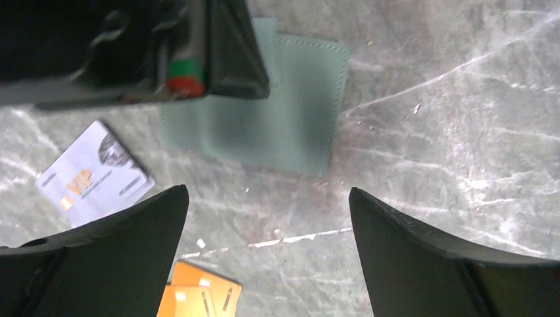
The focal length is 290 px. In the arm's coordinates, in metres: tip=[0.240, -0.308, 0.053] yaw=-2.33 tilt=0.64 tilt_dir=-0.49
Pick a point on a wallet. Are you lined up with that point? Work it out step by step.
Wallet: pixel (273, 132)
Going straight down, the gripper lands at: (282, 170)
Error right in the picture: about -0.005 m
Error up in the picture: about 0.026 m
Picture right, in the arm's axes = (cos(yaw), sin(yaw)) = (cos(-2.33), sin(-2.33)) = (-0.688, -0.725)
Picture up, in the arm's axes = (-sin(yaw), cos(yaw)) = (0.725, -0.688)
Move = error right * picture right + error up * picture up = -0.005 * (-0.688, -0.725) + 0.026 * (0.725, -0.688) = (0.022, -0.014) m
Goal = tip + move = (0.240, -0.308) + (0.022, -0.014) = (0.262, -0.322) m
Length of the move = sqrt(0.022^2 + (-0.014)^2) = 0.026 m
Lined up (within 0.02 m)? 0.026 >= 0.02, so no
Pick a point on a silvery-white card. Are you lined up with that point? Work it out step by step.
Silvery-white card: pixel (94, 181)
Going straight down, the gripper lands at: (282, 170)
Error right in the picture: about -0.141 m
Error up in the picture: about -0.017 m
Picture right, in the arm's axes = (cos(yaw), sin(yaw)) = (cos(-2.33), sin(-2.33)) = (-0.688, -0.725)
Picture up, in the arm's axes = (-sin(yaw), cos(yaw)) = (0.725, -0.688)
Move = error right * picture right + error up * picture up = -0.141 * (-0.688, -0.725) + (-0.017) * (0.725, -0.688) = (0.085, 0.114) m
Goal = tip + move = (0.240, -0.308) + (0.085, 0.114) = (0.325, -0.194) m
Length of the move = sqrt(0.085^2 + 0.114^2) = 0.142 m
Lined up (within 0.02 m)? 0.142 >= 0.02, so no
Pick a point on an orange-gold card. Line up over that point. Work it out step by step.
Orange-gold card: pixel (189, 275)
Going straight down, the gripper lands at: (282, 170)
Error right in the picture: about -0.072 m
Error up in the picture: about -0.094 m
Picture right, in the arm's axes = (cos(yaw), sin(yaw)) = (cos(-2.33), sin(-2.33)) = (-0.688, -0.725)
Picture up, in the arm's axes = (-sin(yaw), cos(yaw)) = (0.725, -0.688)
Move = error right * picture right + error up * picture up = -0.072 * (-0.688, -0.725) + (-0.094) * (0.725, -0.688) = (-0.019, 0.117) m
Goal = tip + move = (0.240, -0.308) + (-0.019, 0.117) = (0.221, -0.191) m
Length of the move = sqrt((-0.019)^2 + 0.117^2) = 0.119 m
Lined up to begin with (within 0.02 m)? 0.119 >= 0.02, so no
